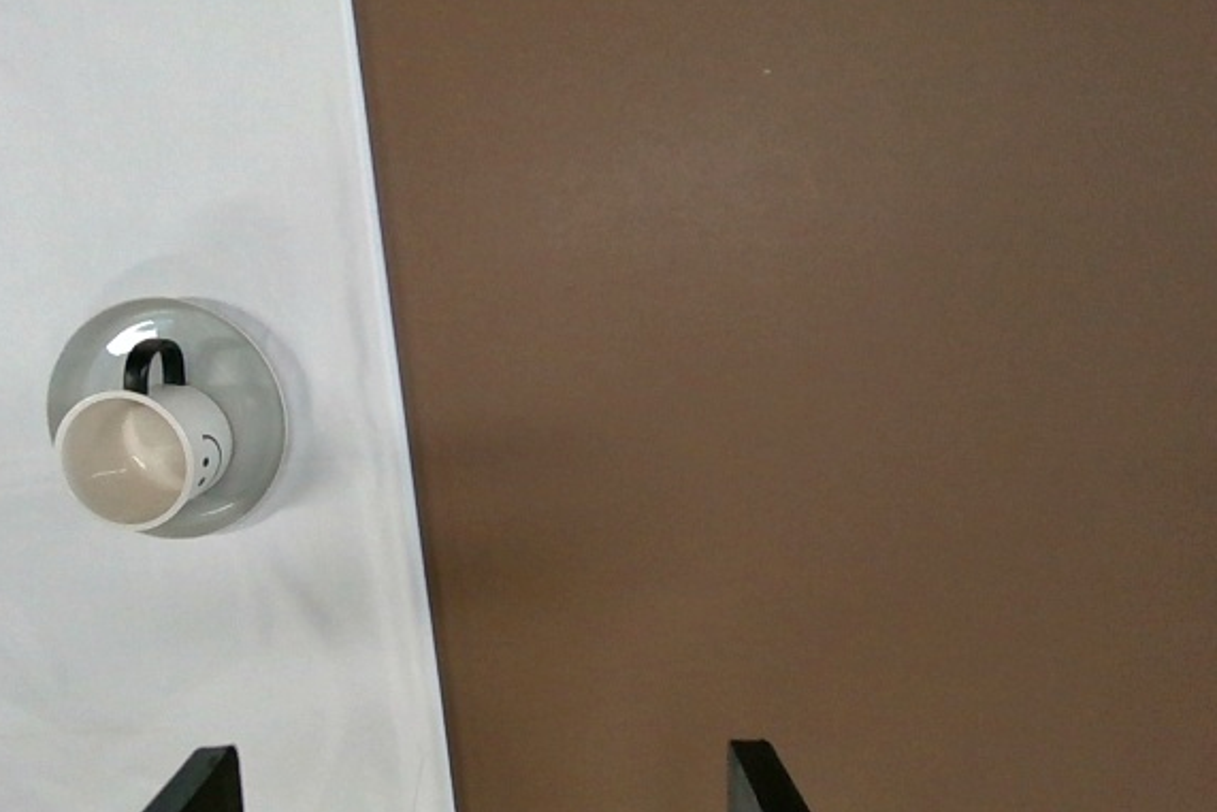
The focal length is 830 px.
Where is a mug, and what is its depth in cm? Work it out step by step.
Position in the image: (143, 448)
Opposite edges: (73, 493), (203, 393)
Size in pixels = sqrt((203 - 73)**2 + (493 - 393)**2) = 164 px
Actual size ~ 10.9 cm
Distance = focal length * actual size / size in pixels = 830 * 10.9 / 164 = 55.2 cm
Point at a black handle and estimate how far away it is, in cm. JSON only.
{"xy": [139, 359], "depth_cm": 58.5}
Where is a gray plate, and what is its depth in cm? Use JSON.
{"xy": [224, 363], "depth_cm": 61.8}
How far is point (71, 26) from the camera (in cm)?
58.4
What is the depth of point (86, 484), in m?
0.56
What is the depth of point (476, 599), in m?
0.65
